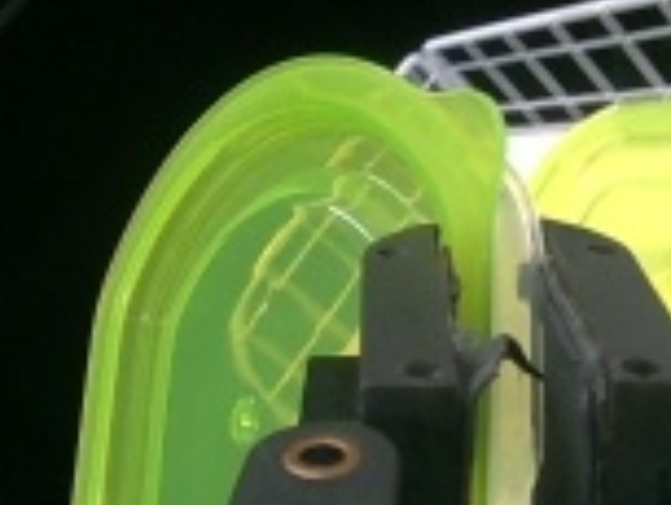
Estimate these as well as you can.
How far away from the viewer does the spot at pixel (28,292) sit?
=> The distance from the camera to the spot at pixel (28,292) is 116.4 cm.
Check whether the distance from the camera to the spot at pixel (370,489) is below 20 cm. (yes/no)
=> yes
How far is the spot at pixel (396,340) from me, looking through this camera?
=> Relative to the camera, the spot at pixel (396,340) sits at a depth of 8.6 cm.
